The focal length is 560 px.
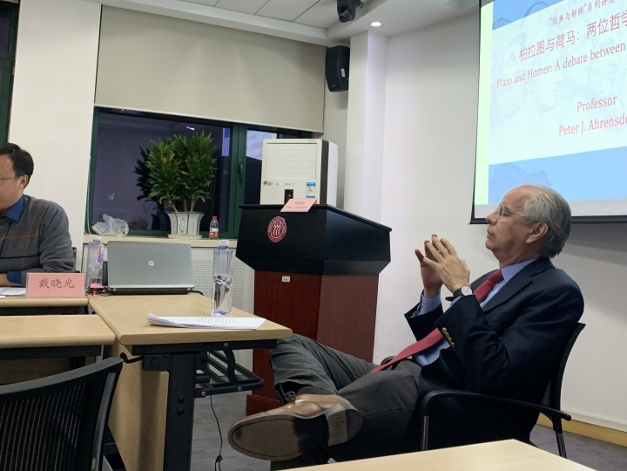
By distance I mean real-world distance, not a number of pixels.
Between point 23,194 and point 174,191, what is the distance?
5.27 feet

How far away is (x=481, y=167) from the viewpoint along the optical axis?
3327mm

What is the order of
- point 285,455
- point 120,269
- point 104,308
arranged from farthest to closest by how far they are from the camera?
point 120,269 > point 104,308 > point 285,455

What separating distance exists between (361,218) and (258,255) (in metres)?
0.57

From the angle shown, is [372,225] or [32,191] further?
[32,191]

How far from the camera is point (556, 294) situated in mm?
1473

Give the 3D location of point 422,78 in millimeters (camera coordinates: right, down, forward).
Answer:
(810, -1163, 4074)

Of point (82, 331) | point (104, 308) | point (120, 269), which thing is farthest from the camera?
point (120, 269)

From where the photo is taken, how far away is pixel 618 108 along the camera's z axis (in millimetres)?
2505

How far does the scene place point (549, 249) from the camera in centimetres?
168

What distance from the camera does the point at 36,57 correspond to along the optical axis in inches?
152

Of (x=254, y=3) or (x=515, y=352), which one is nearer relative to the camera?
(x=515, y=352)

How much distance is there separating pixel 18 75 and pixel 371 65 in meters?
2.45

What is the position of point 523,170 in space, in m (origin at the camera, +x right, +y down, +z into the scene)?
(1.15, -0.36, 2.98)

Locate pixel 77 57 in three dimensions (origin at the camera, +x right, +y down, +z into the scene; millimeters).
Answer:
(-1624, -1232, 3960)

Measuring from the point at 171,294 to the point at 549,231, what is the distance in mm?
1544

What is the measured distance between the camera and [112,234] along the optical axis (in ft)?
13.2

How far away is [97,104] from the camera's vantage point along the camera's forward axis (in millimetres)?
4030

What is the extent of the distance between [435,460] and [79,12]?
4.11 metres

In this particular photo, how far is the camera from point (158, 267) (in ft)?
8.05

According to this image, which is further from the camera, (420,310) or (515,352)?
(420,310)

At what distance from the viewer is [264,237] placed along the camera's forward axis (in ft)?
9.36

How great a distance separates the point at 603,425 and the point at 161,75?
3685mm
